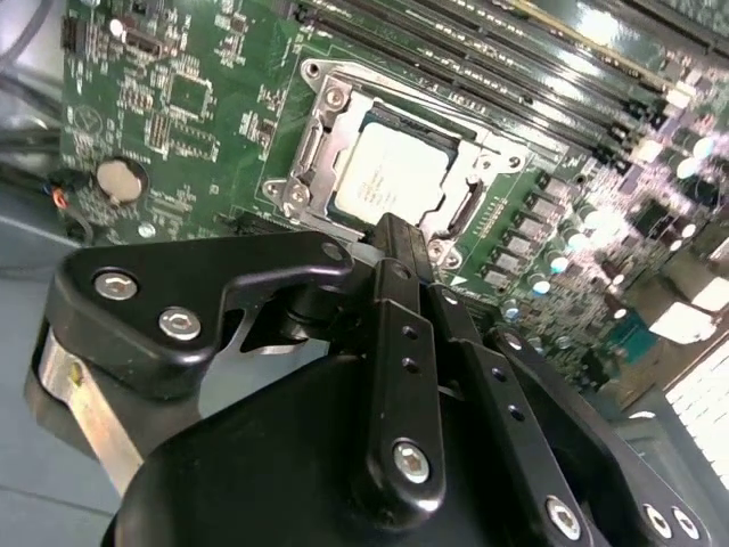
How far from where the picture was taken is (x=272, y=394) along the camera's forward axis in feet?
0.236

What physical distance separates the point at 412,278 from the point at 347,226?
9.8 centimetres

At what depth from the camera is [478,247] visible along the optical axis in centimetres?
22.2

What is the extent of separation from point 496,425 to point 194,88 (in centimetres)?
17.7

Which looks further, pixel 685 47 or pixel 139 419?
pixel 685 47

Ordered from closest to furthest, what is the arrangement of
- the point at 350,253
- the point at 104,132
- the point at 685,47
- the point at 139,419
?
the point at 139,419
the point at 350,253
the point at 685,47
the point at 104,132

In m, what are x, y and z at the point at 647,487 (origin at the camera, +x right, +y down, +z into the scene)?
(0.053, 0.040, 0.084)

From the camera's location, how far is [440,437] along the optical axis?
69mm

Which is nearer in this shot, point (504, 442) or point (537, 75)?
point (504, 442)

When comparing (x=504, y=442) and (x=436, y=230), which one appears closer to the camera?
(x=504, y=442)

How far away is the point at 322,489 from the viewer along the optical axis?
0.200 feet

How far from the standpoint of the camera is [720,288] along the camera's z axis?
196 millimetres

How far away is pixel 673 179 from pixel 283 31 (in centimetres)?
17.9

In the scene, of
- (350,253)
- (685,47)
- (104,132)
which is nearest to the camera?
(350,253)

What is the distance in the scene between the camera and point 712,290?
196 mm

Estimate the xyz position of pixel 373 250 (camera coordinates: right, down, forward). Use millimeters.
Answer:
(3, -6, 136)

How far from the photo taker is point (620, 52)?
0.171 metres

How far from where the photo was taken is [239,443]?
2.41 inches

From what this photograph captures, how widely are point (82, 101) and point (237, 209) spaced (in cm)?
7.8

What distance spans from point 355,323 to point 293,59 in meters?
0.122

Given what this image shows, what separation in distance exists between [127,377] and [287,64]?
150 mm

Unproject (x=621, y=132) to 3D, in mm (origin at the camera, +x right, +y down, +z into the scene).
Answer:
(105, -56, 181)

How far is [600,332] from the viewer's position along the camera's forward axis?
246mm
